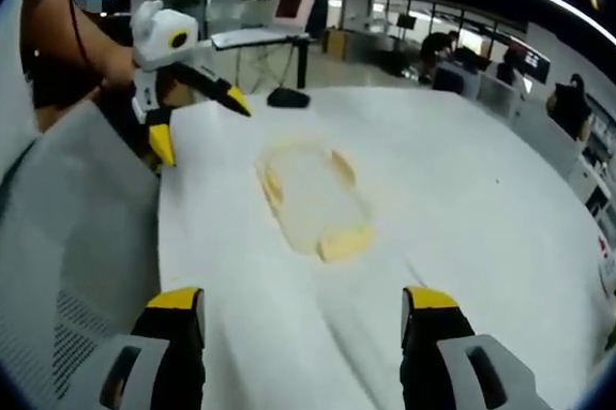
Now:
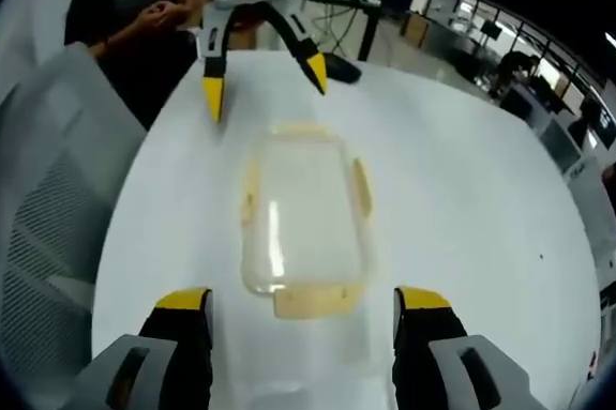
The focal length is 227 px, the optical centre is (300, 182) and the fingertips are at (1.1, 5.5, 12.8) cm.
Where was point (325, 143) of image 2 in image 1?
[306, 151]
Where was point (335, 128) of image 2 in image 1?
[309, 141]
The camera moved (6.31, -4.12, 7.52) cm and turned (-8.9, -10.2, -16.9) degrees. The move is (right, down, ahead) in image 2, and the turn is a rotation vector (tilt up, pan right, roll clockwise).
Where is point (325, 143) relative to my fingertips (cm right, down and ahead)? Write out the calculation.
Match in image 1: (306, 151)
Lens distortion: small
Without the rotation = (306, 151) rotated by (8.9, 10.2, 16.9) degrees = (362, 123)
Shift in x = 362 − 325 = 37 px
Pixels from centre = 362 − 300 = 62 px
Depth = (focal length × move right − pixels from centre × move ahead) / shift = (227 × 6.31 − 62 × 7.52) / 37 = (1432.37 − 466.24) / 37 = 966.13 / 37 = 26.1 cm
Right of the camera = (x − centre x) × depth / focal length = (325 − 300) × 26.1 / 227 = 2.9 cm
Down from the camera = (y − centre y) × depth / focal length = (143 − 182) × 26.1 / 227 = -4.5 cm
From the fingertips = (right, down, depth) − fingertips = (2.9, -4.5, 26.1) − (1.1, 5.5, 12.8) = (1.8, -10.0, 13.3) cm
Between the fingers? no
